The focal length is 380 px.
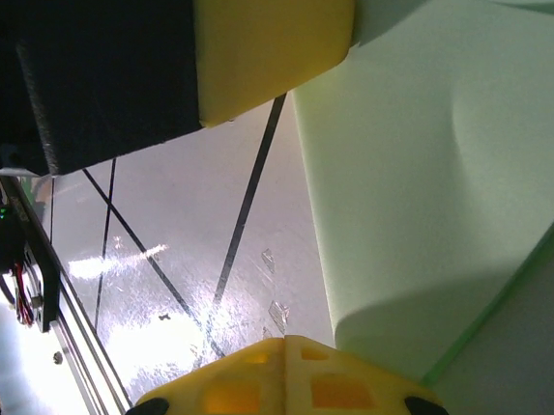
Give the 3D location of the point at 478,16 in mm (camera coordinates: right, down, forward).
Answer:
(36, -34, 69)

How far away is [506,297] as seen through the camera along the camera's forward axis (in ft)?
0.23

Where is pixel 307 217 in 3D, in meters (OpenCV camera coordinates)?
(0.008, 0.003, 0.104)

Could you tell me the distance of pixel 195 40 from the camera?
0.06 meters

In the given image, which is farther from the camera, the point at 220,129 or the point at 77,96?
the point at 220,129

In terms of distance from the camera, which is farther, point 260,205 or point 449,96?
point 260,205

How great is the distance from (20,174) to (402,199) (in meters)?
0.08

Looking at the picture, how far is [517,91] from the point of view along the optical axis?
2.59 inches

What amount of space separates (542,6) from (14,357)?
649 millimetres

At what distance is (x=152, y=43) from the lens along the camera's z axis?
0.06m

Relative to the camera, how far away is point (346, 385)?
0.07m

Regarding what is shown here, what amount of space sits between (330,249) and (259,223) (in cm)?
2.8

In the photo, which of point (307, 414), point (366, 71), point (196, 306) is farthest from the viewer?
point (196, 306)

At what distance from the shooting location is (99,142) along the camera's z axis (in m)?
0.07

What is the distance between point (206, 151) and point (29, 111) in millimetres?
63

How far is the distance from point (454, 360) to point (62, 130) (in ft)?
0.30

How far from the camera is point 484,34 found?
0.07 metres

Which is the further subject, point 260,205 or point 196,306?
point 196,306

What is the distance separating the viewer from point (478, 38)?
6.9cm

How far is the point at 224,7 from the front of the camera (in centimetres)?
6.3

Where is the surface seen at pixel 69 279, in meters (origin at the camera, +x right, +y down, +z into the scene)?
(-0.153, 0.053, 0.278)

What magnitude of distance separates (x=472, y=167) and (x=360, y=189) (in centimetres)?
2.5

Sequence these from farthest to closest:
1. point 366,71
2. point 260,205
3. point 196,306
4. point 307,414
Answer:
point 196,306 > point 260,205 > point 366,71 > point 307,414
